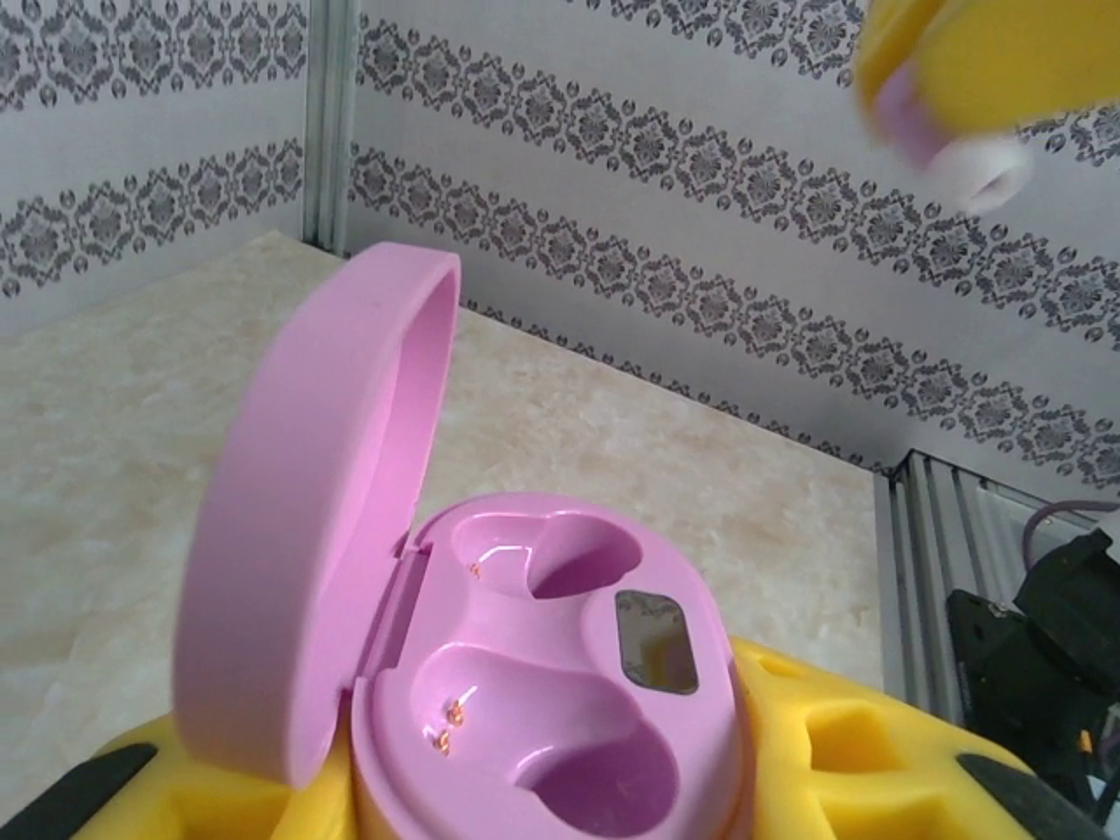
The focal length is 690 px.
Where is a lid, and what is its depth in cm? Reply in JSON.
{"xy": [305, 517], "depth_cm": 4.9}
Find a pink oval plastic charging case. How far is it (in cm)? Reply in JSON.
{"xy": [527, 655], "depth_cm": 7.1}
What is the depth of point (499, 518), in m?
0.093
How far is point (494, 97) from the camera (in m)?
0.708
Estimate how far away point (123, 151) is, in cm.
57.1
